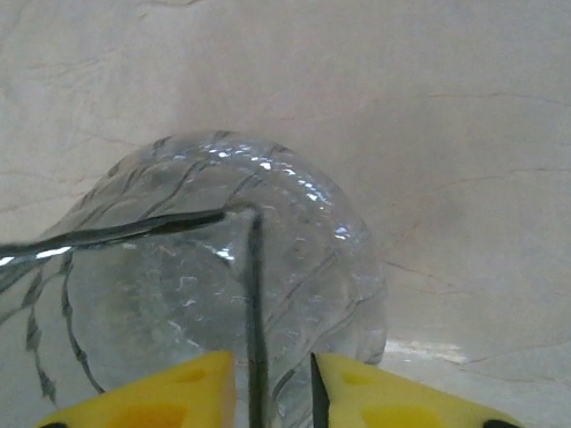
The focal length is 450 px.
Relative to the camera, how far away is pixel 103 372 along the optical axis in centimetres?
16.3

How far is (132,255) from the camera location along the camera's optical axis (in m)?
0.16

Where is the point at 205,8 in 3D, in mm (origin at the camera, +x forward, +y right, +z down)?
(151, -27, -70)

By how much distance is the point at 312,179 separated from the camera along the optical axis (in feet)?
0.51

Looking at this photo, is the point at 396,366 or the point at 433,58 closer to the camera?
the point at 433,58

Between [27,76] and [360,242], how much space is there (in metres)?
0.14

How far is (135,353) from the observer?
0.16m

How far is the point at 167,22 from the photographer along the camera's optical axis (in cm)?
15.5

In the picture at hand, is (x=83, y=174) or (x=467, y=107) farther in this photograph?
(x=83, y=174)

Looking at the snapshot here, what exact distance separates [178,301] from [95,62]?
0.306 ft

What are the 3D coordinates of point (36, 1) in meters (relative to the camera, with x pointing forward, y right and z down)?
(0.165, -0.094, -0.080)

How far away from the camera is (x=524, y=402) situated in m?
0.15

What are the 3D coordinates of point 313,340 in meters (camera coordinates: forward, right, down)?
(0.155, 0.009, 0.043)

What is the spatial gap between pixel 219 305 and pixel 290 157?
5.6 centimetres

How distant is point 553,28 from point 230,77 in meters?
0.10

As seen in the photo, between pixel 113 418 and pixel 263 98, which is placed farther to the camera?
pixel 263 98

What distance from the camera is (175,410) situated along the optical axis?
69 mm

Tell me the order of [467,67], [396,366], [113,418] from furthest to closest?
[396,366]
[467,67]
[113,418]

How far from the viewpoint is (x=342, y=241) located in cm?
15.4

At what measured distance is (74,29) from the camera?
0.535 feet

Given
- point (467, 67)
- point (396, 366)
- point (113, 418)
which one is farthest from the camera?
point (396, 366)

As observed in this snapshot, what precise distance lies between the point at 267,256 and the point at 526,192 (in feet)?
0.28
